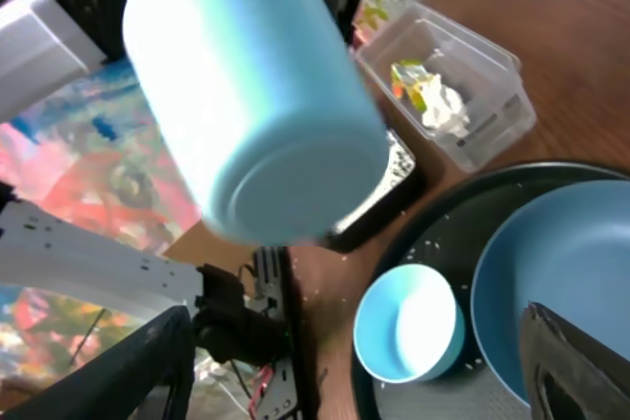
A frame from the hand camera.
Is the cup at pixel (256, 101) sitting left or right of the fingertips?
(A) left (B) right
(A) left
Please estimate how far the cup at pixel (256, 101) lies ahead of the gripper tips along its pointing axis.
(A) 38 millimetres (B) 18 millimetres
(A) 38 millimetres
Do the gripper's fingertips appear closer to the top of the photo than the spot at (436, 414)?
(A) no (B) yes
(B) yes
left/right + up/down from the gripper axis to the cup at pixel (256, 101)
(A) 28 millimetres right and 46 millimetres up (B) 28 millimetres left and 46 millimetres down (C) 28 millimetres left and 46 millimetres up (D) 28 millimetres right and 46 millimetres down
(C) 28 millimetres left and 46 millimetres up
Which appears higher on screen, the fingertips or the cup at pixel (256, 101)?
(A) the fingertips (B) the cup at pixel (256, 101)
(B) the cup at pixel (256, 101)
